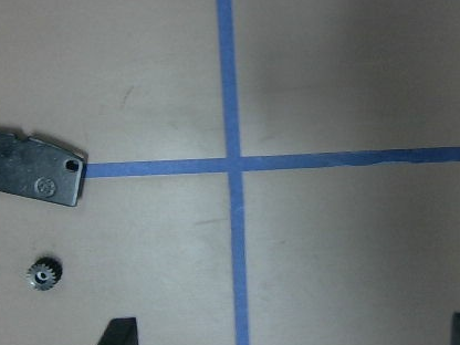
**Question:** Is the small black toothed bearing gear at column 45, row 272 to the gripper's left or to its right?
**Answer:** Left.

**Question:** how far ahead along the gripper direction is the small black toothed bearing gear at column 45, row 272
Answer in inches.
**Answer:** 7.7 inches.

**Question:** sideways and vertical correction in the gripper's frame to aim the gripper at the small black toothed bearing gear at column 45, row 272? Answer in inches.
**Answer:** Left by 6.3 inches, then down by 2.2 inches.

